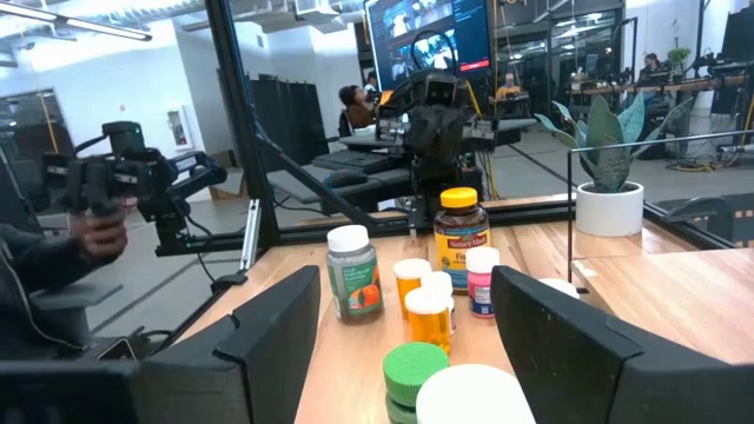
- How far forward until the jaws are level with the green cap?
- 109 mm.
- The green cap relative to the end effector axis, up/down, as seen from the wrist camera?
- 127 mm down.
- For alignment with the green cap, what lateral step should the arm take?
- 15 mm right.
